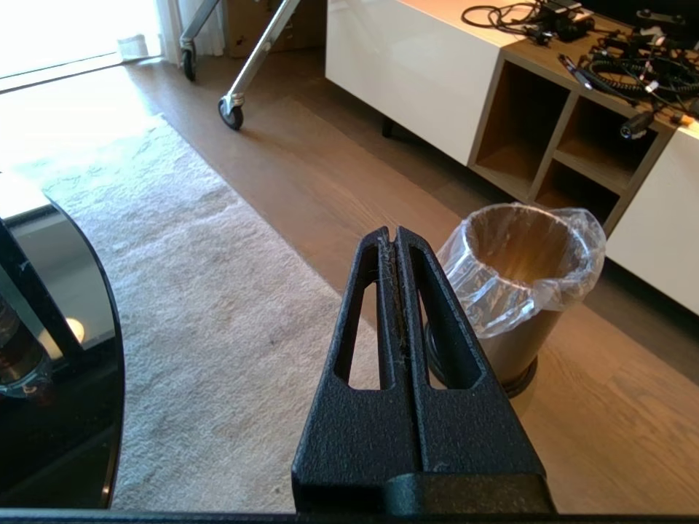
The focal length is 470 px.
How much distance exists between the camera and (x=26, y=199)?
55.3cm

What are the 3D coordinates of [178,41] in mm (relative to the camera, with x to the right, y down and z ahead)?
(-626, -805, 1738)

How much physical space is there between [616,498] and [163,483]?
0.746 metres

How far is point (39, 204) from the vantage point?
1.801 feet

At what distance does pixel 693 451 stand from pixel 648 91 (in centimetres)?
65.2

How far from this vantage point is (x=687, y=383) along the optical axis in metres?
0.938

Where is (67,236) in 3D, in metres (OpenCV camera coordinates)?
(-0.308, -0.028, 0.518)

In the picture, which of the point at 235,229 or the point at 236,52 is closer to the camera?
the point at 235,229

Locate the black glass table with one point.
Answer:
(67, 408)

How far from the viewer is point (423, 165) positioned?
1.434 meters

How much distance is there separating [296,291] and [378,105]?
0.679 m

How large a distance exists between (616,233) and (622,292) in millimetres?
189

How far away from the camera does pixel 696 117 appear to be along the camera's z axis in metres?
0.820

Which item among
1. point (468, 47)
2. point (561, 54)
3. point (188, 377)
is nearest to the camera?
point (188, 377)

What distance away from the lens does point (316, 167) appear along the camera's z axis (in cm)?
139.3

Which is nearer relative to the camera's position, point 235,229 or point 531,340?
point 531,340

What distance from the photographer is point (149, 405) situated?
84.6 cm

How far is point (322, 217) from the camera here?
1237 millimetres
